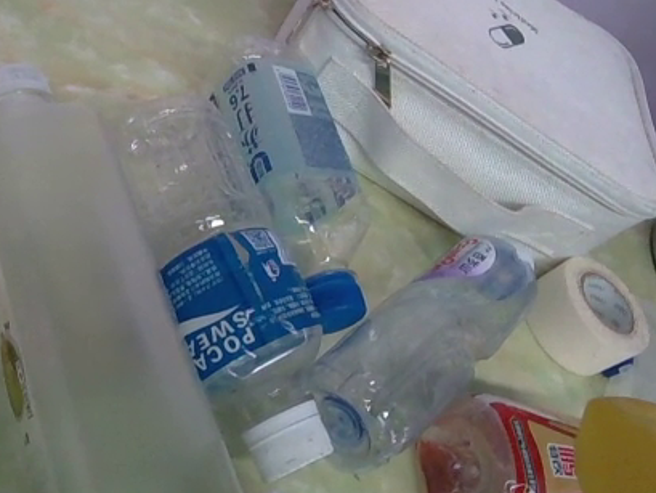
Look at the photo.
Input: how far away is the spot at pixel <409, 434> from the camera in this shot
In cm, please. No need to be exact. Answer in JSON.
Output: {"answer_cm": 26}
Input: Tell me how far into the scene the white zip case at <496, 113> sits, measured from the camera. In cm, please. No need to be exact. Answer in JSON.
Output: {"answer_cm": 35}
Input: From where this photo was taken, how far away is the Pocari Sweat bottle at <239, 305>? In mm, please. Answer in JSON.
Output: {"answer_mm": 236}
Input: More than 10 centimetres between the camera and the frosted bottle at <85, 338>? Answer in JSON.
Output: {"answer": true}
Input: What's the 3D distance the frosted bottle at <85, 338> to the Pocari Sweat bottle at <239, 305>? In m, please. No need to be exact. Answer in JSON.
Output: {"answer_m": 0.06}
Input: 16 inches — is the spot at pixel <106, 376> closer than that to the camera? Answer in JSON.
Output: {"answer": true}
